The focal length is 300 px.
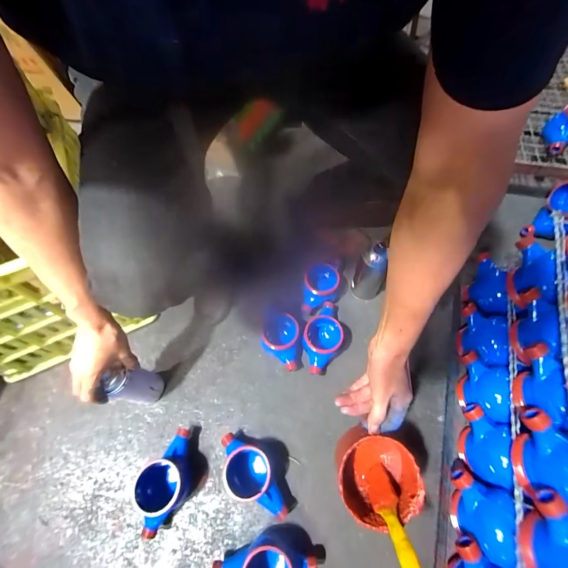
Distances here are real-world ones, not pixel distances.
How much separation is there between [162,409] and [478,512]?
55.6 centimetres

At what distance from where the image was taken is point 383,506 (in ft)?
1.29

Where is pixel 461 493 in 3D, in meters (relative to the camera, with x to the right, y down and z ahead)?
(0.231, 0.272, 0.385)

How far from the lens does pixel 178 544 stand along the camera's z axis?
0.51 m

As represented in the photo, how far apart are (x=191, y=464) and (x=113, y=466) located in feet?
0.49

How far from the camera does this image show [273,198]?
81.7 centimetres

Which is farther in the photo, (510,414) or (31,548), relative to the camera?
(31,548)

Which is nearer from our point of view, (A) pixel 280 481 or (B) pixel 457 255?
(B) pixel 457 255

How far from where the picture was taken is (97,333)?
1.411 feet

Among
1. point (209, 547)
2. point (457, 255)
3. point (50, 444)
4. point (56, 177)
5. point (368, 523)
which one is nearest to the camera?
point (457, 255)

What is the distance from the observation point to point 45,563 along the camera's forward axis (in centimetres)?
49.7

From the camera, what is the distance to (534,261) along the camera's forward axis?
0.44 meters

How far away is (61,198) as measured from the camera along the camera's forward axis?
0.34 metres

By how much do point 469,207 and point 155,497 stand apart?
1.997 feet

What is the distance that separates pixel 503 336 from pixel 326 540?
17.20 inches

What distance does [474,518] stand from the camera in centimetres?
36.5

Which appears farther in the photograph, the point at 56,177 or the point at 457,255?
the point at 56,177

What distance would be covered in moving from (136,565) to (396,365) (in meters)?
0.54

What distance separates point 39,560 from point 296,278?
70.0 centimetres

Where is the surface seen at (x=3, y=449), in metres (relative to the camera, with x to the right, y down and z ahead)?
(-0.556, 0.328, 0.587)

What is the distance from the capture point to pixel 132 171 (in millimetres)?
309

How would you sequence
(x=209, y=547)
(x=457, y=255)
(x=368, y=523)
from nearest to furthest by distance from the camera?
1. (x=457, y=255)
2. (x=368, y=523)
3. (x=209, y=547)

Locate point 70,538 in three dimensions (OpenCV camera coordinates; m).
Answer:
(-0.371, 0.441, 0.515)
